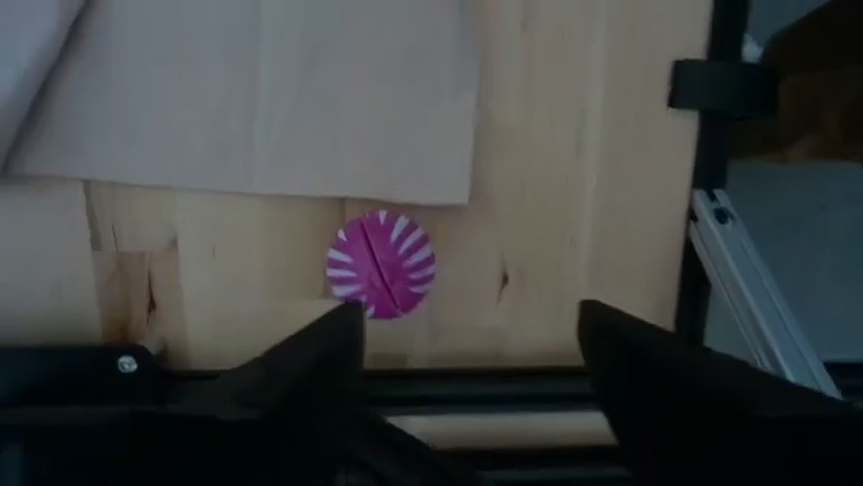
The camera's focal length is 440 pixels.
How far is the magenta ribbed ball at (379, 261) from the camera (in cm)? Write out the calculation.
Real size ≈ 5.2 cm
Endpoints: (337, 235), (427, 292)
Apparent size = sqrt((427 - 337)^2 + (292 - 235)^2) = 107 px
Depth = focal length * real size / apparent size = 440 * 5.2 / 107 = 21.4 cm
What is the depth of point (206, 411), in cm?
5.4
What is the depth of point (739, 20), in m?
0.238
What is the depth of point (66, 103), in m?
0.215
